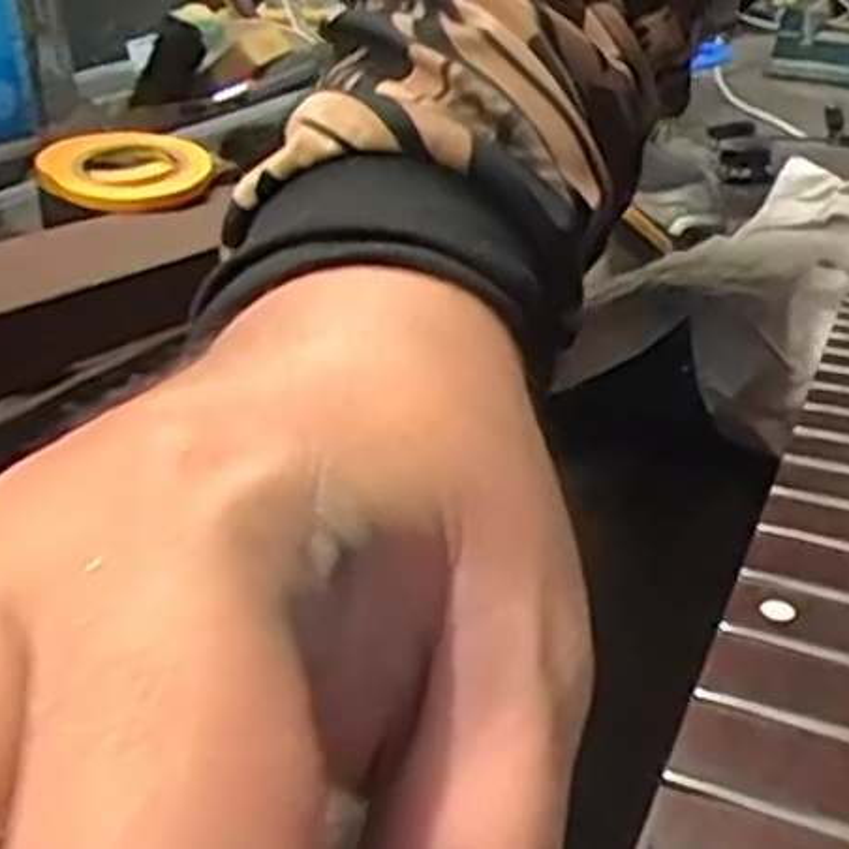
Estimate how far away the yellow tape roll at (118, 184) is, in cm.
46.9
